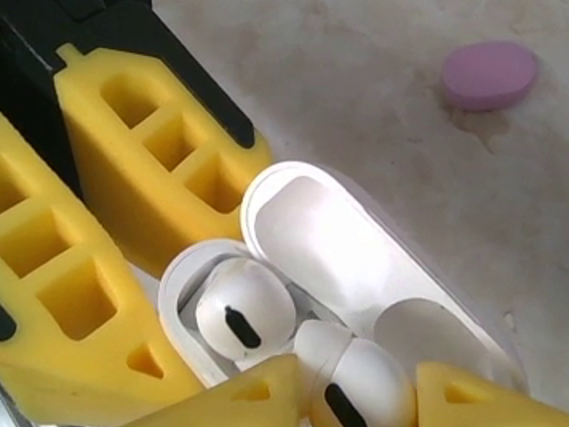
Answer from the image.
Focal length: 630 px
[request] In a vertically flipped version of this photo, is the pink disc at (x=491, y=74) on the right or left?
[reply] right
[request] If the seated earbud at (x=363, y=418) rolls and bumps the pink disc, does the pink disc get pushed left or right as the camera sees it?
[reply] right
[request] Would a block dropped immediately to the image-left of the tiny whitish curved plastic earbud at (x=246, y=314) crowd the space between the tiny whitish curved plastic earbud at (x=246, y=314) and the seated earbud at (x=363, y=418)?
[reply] no
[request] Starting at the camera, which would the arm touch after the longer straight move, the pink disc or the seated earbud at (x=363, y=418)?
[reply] the pink disc
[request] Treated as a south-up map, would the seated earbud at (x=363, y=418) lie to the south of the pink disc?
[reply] no
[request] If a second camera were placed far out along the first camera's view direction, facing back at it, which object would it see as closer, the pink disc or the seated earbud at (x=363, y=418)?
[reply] the pink disc
